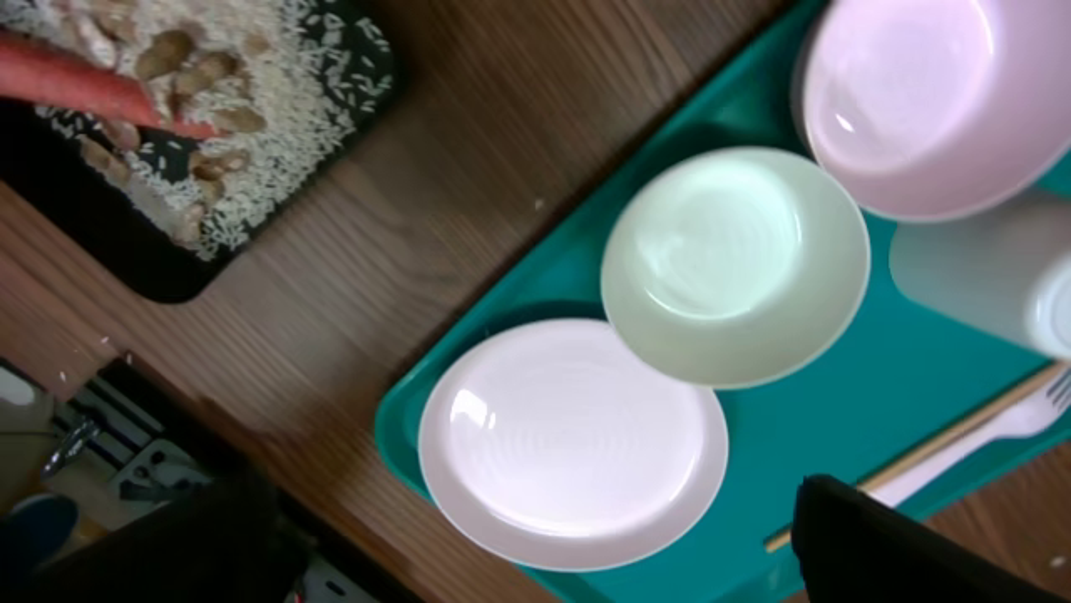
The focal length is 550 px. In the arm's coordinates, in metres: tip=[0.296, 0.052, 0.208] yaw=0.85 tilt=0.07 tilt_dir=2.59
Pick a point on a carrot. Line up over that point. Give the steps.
Carrot: pixel (46, 76)
Where the gripper would land: (542, 215)
Offset right in the image ≈ -0.236 m
Offset up in the image ≈ 0.067 m
Image right, in the arm's axes = (cos(yaw), sin(yaw)) = (cos(0.85), sin(0.85)) = (0.660, 0.751)
Image up, in the arm's axes = (-sin(yaw), cos(yaw)) = (-0.751, 0.660)
Move = offset right × image right + offset up × image up = -0.236 × (0.660, 0.751) + 0.067 × (-0.751, 0.660) = (-0.206, -0.133) m
New position = tip + move = (0.296, 0.052) + (-0.206, -0.133) = (0.090, -0.081) m
Distance to move = √((-0.206)² + (-0.133)²) = 0.245 m
Lined up to begin with (within 0.02 m)? 0.245 ≥ 0.02, so no
